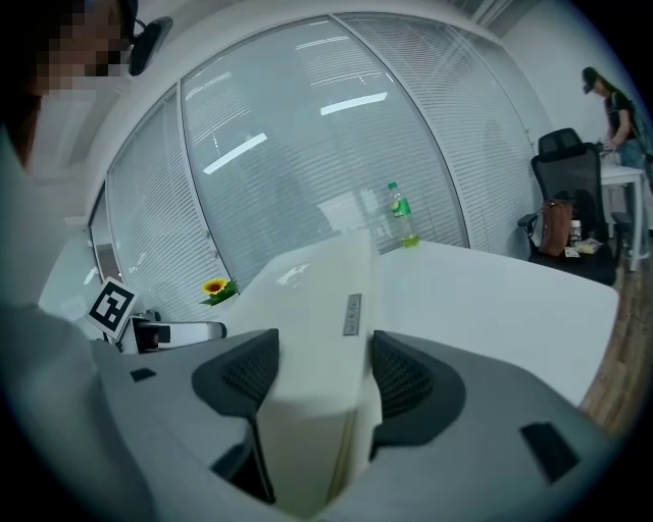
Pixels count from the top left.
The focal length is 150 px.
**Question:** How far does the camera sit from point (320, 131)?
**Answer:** 520 millimeters

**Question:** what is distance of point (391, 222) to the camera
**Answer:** 596 millimeters

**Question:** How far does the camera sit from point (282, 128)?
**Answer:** 517 millimeters

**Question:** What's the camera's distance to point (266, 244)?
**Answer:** 616 millimeters

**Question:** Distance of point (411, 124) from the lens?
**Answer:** 499 millimeters

